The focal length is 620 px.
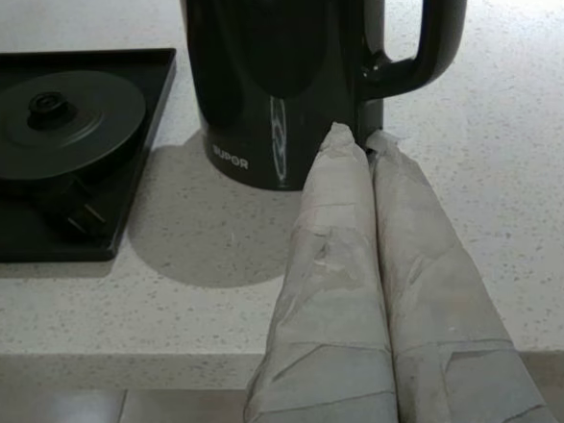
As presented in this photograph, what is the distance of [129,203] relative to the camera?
1.395ft

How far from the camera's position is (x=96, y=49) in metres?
0.597

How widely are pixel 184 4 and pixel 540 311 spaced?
27.7cm

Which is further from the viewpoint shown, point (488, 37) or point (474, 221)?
point (488, 37)

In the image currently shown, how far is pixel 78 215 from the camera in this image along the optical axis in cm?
40.5

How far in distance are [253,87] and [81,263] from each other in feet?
0.518

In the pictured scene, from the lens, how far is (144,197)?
0.442m

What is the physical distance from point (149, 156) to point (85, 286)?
0.122 metres

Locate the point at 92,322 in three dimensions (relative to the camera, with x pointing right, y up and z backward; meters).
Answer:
(-0.111, -0.065, -0.370)

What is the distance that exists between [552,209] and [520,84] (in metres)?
0.150

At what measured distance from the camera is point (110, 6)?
653 mm

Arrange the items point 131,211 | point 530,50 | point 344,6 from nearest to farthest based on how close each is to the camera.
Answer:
point 344,6, point 131,211, point 530,50

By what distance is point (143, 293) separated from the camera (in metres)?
0.382

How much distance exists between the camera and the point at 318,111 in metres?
0.388

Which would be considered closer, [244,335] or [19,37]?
[244,335]

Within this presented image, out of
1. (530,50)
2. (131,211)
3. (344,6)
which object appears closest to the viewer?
(344,6)

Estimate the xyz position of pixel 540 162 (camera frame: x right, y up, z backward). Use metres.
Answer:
(0.186, 0.035, -0.434)

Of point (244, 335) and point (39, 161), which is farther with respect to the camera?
point (39, 161)

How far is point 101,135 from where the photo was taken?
465 millimetres

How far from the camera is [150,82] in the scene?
537 millimetres

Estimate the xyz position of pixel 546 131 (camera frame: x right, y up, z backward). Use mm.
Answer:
(201, 61, -458)

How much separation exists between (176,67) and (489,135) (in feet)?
0.905

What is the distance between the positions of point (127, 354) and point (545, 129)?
0.339m
